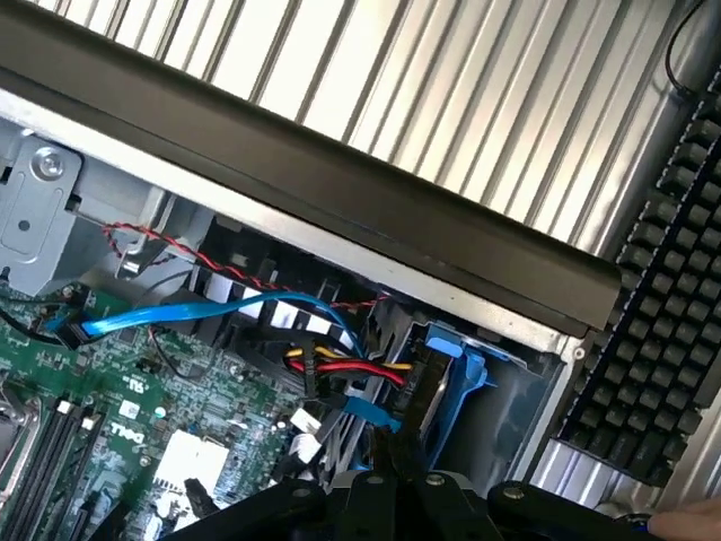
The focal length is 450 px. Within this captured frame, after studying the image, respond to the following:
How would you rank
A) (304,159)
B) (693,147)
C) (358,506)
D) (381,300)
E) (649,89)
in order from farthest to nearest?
(649,89)
(693,147)
(381,300)
(304,159)
(358,506)

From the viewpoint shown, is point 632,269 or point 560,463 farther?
point 560,463

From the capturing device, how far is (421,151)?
1.170 ft

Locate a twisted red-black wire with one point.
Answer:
(194,254)

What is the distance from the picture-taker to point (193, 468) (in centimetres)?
33.3

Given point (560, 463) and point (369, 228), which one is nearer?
point (369, 228)

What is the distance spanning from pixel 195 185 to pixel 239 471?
0.820 feet

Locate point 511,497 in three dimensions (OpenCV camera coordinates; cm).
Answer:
(3.4, 5.1, 9.8)

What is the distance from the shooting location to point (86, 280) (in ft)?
1.100

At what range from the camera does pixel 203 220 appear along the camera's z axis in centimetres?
25.0

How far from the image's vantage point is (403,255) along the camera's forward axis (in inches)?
7.38

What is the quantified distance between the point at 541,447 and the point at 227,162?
0.597 feet

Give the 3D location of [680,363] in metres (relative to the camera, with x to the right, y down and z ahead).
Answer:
(0.250, 0.072, 0.342)

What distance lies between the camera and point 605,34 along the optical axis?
355mm

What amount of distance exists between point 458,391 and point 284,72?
272 millimetres

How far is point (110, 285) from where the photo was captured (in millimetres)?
337

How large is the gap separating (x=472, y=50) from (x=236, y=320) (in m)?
0.276

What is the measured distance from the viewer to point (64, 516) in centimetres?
33.4
